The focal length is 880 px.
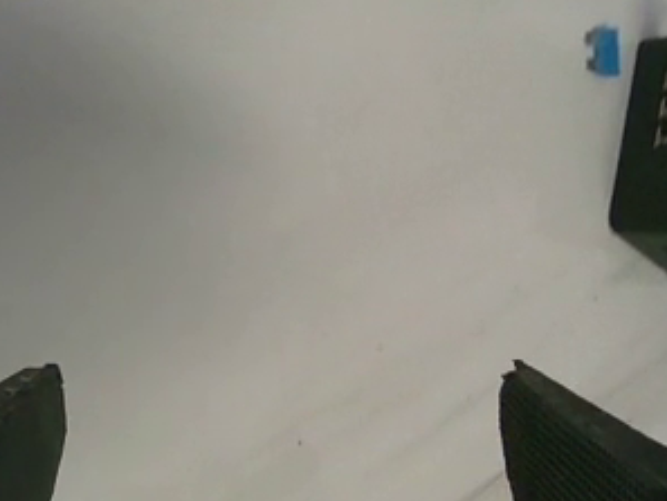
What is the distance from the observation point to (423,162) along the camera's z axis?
0.889 feet

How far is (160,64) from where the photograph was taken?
0.200 metres

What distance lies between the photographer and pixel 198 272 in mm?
209

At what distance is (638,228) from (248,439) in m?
0.202

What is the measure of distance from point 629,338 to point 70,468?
10.40 inches

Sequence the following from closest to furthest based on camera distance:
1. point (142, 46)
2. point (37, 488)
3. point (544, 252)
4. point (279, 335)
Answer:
point (37, 488) → point (142, 46) → point (279, 335) → point (544, 252)

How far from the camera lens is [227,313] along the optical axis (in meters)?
0.215

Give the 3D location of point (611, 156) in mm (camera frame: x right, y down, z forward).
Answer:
(112, -38, 363)

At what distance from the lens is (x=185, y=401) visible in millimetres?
206

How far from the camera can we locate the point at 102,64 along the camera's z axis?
0.189 meters

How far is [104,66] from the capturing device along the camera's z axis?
189 mm

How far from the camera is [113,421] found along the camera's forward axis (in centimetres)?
19.2

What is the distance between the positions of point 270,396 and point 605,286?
185 millimetres

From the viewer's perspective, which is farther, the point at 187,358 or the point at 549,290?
the point at 549,290

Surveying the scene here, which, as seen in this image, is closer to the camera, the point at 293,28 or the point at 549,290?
the point at 293,28

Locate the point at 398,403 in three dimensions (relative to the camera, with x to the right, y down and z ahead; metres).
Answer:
(0.019, 0.046, 0.265)

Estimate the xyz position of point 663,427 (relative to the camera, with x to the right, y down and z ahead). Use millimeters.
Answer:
(149, 81, 405)

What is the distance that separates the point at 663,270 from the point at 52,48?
1.000ft

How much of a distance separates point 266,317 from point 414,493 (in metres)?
0.085

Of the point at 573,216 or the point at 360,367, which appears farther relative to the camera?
the point at 573,216

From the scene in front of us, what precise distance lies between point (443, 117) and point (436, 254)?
0.043 metres

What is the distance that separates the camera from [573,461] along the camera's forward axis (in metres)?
0.112

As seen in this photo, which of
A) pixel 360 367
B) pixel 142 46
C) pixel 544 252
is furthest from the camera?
pixel 544 252
